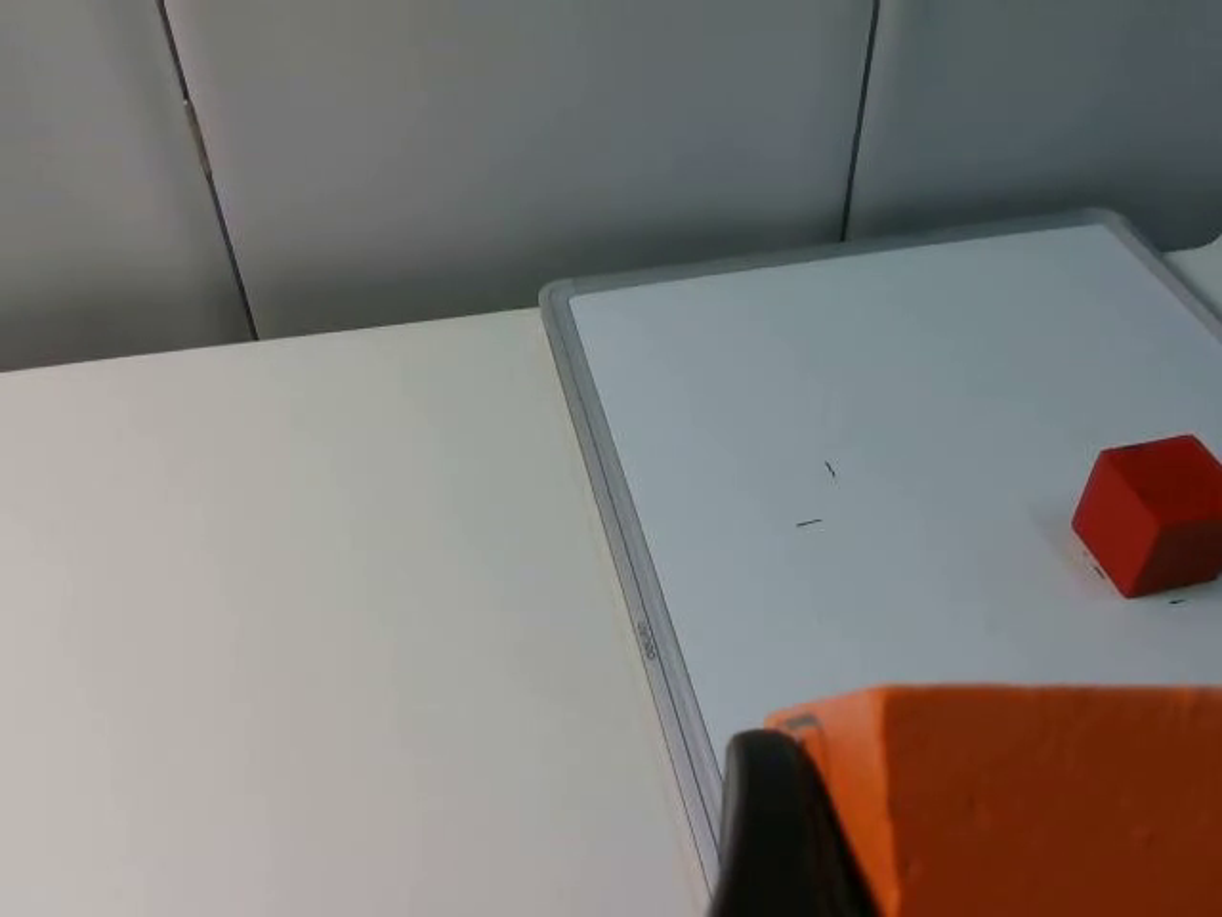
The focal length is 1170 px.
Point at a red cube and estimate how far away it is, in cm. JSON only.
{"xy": [1150, 518], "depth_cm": 51.4}
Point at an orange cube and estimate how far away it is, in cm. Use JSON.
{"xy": [1041, 784], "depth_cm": 9.8}
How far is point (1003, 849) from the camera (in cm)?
9.7
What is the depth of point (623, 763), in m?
0.494
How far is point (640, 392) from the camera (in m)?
0.664
